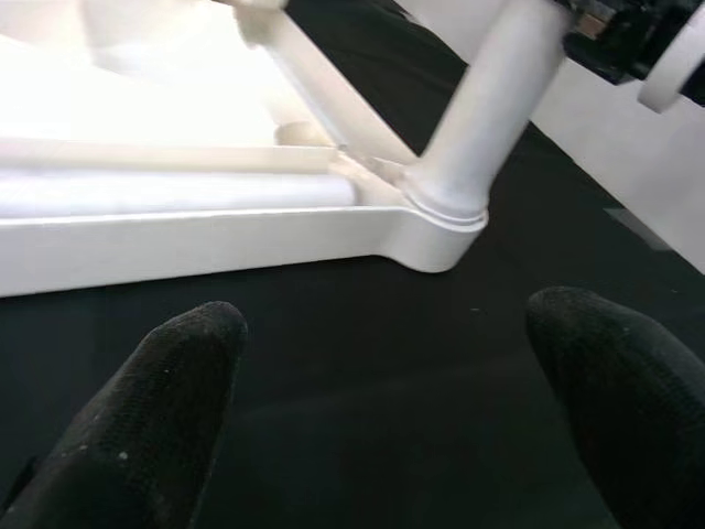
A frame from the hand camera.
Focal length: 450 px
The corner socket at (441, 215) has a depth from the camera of 9.9in.
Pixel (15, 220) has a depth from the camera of 6.0in.
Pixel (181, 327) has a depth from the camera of 3.2in.
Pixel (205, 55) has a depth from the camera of 12.6in.
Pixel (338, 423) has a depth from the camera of 7.4in.
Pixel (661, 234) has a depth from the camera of 17.6in.
